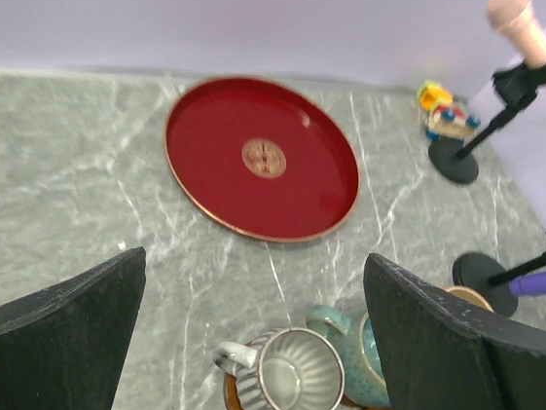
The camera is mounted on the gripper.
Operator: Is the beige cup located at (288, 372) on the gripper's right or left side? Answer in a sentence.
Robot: To bring the tool in line with the beige cup located at (288, 372), nudge it right.
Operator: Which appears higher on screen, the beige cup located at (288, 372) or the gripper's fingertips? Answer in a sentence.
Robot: In the photo, the gripper's fingertips appear higher than the beige cup located at (288, 372).
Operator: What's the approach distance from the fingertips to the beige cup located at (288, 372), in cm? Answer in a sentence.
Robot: The forward distance from the fingertips along the gripper's axis to the beige cup located at (288, 372) is 5.1 cm.
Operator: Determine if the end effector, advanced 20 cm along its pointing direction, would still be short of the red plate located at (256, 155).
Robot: Yes
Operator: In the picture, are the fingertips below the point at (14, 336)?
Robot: No.
